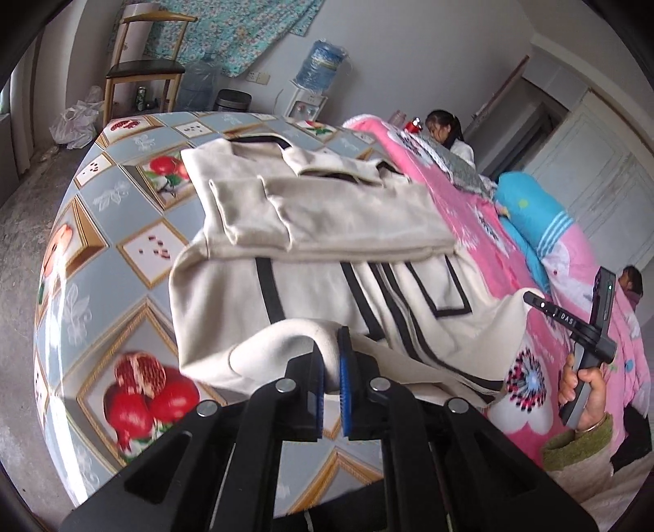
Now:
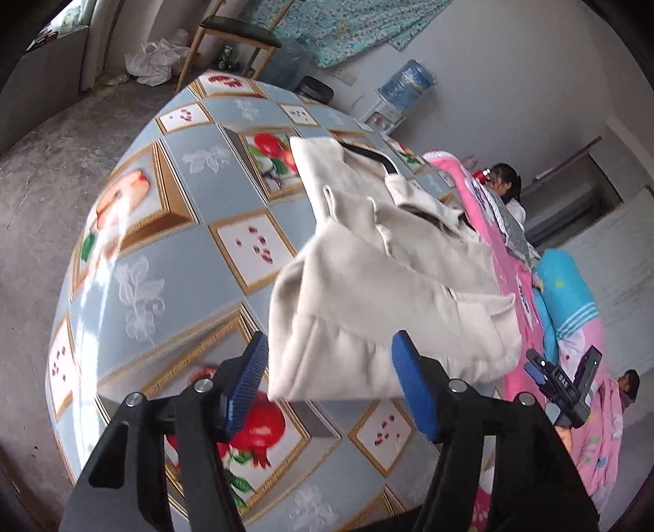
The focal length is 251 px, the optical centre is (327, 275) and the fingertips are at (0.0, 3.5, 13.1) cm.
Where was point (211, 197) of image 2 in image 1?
[117, 223]
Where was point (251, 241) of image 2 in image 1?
[151, 247]
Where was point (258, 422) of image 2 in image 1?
[174, 394]
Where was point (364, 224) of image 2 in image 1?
[252, 200]
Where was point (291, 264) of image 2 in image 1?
[180, 255]
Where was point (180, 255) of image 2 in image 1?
[98, 274]
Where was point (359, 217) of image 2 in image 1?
[246, 195]
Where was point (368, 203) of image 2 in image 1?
[256, 180]
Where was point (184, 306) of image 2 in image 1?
[105, 311]
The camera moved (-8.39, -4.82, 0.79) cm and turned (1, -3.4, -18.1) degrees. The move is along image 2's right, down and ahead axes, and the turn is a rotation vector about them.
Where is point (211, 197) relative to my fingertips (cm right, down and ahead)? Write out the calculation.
In image 1: (117, 223)
Lens distortion: too large to triangulate
Estimated depth ~ 20.6 cm
Right of the camera ~ -10.6 cm
Down from the camera ~ -7.2 cm
Offset = (right, down, depth) - fingertips = (-10.6, -7.2, 20.6) - (0.0, 3.5, 13.1) = (-10.6, -10.7, 7.5) cm
Between the fingers? no
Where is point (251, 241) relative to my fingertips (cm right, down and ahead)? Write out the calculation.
In image 1: (151, 247)
Lens distortion: too large to triangulate
Estimated depth ~ 21.4 cm
Right of the camera ~ -6.6 cm
Down from the camera ~ -3.0 cm
Offset = (right, down, depth) - fingertips = (-6.6, -3.0, 21.4) - (0.0, 3.5, 13.1) = (-6.6, -6.5, 8.3) cm
Between the fingers? no
